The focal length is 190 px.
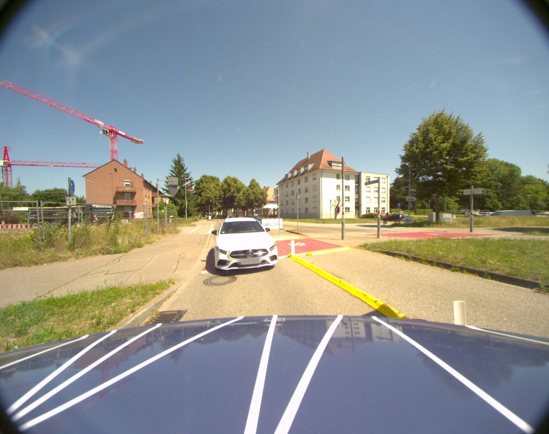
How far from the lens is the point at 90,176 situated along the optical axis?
1481 inches

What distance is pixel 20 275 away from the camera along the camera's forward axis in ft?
17.6

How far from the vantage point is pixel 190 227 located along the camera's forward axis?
27.7 m

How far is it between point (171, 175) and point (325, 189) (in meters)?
39.3

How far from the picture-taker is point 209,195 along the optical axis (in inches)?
2551

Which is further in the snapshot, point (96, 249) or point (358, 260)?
point (96, 249)

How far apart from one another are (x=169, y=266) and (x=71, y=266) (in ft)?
10.2

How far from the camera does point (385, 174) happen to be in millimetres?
52848

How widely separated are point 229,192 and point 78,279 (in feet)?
243

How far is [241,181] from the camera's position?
260ft

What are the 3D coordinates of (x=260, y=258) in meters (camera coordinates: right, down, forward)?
(-0.39, 1.01, 4.98)

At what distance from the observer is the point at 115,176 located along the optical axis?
39.2m

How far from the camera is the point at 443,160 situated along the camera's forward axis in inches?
715

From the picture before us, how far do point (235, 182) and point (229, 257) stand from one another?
76901 mm

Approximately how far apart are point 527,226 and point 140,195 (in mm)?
57185

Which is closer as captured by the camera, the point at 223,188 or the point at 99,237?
the point at 99,237

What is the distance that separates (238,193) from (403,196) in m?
63.5

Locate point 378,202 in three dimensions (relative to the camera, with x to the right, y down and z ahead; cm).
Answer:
(2760, -451, 5191)

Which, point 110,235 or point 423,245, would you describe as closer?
point 110,235

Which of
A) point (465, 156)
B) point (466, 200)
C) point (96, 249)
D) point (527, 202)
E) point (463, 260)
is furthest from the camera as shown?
point (466, 200)

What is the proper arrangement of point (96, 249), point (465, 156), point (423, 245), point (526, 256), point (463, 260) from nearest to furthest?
point (463, 260) → point (526, 256) → point (96, 249) → point (423, 245) → point (465, 156)

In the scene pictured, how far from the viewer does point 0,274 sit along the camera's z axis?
530 centimetres

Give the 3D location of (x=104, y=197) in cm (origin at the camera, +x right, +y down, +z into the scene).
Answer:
(-3426, -429, 3853)
